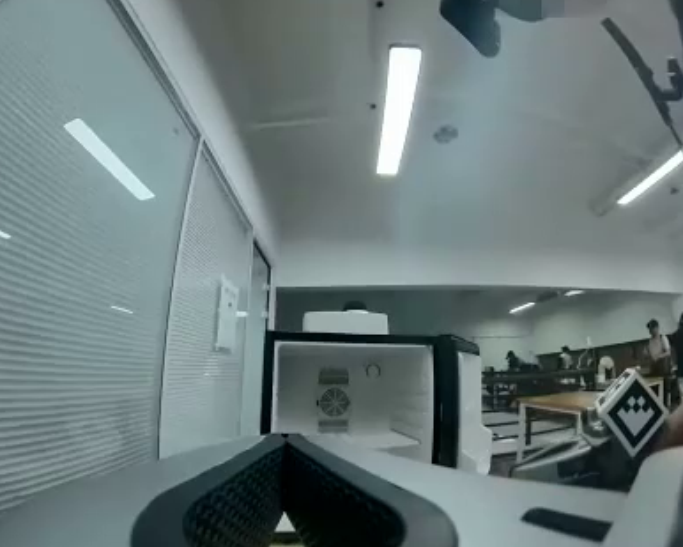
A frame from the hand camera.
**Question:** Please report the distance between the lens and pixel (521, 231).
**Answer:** 3.46 m

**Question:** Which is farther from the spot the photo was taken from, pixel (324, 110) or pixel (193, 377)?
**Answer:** Pixel (324, 110)

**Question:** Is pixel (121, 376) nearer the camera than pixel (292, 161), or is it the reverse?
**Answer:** Pixel (121, 376)

